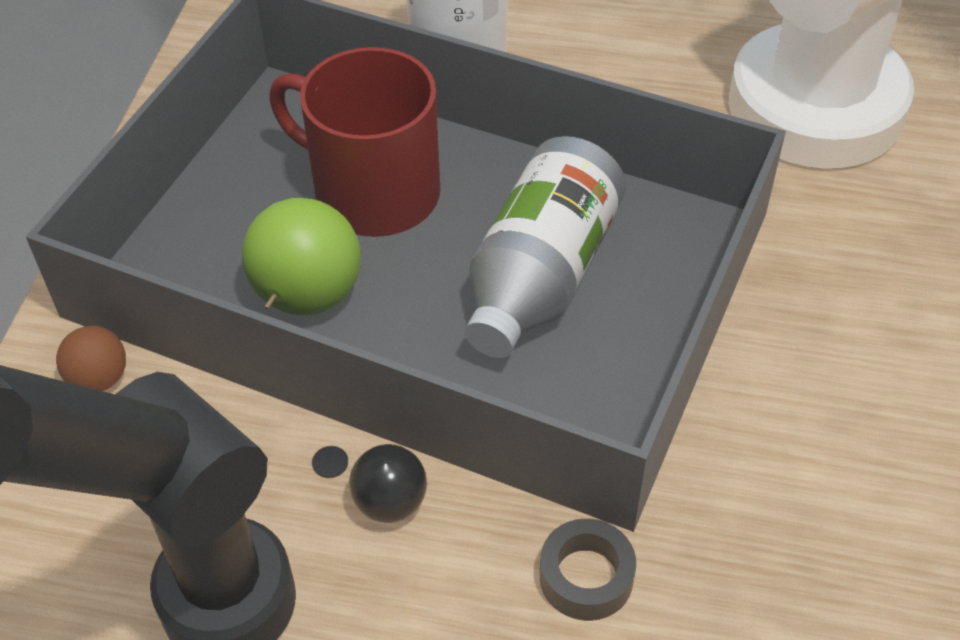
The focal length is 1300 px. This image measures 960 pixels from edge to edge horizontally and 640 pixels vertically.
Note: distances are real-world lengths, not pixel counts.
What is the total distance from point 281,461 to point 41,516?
5.32 inches

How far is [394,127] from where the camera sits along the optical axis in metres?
0.879

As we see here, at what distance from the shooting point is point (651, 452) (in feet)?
2.192

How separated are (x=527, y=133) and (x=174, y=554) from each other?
40.9cm

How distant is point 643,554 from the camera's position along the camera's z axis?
705mm

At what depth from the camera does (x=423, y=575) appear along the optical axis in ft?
2.292

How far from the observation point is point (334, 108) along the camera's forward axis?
33.60 inches

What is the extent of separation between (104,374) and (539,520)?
0.869ft

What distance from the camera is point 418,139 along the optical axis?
79.8cm

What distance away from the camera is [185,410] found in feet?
1.849

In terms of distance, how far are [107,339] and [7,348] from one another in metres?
0.084

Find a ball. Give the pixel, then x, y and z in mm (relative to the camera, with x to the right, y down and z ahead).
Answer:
(388, 483), at (-49, 87, 688)

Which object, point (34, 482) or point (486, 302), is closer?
point (34, 482)

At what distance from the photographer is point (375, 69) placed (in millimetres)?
841

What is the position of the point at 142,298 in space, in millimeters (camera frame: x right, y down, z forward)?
(-195, -12, 749)

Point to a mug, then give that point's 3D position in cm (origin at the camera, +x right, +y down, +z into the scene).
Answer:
(369, 166), at (-6.8, -9.4, 79.7)

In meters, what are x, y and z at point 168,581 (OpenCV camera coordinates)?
(-0.158, 0.133, 0.659)

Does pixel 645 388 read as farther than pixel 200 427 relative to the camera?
Yes

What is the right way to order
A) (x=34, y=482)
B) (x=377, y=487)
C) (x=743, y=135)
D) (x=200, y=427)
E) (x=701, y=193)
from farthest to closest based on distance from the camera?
(x=701, y=193), (x=743, y=135), (x=377, y=487), (x=200, y=427), (x=34, y=482)
